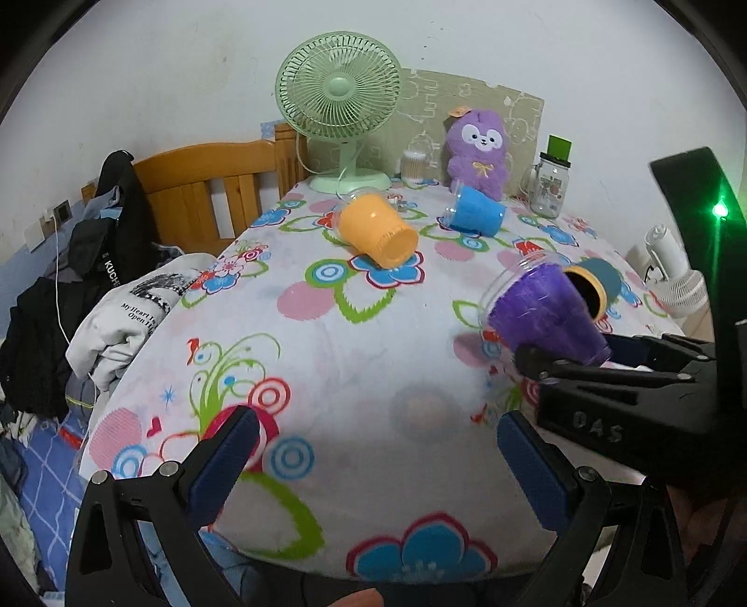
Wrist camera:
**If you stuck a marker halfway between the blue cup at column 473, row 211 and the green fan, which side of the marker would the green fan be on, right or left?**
left

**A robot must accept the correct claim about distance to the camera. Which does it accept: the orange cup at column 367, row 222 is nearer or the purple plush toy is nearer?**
the orange cup is nearer

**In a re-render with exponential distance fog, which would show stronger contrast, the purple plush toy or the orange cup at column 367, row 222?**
the orange cup

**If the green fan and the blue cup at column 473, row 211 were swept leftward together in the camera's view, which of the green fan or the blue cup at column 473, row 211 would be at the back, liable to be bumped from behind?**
the blue cup

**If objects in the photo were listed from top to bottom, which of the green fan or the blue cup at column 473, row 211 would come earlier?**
the green fan

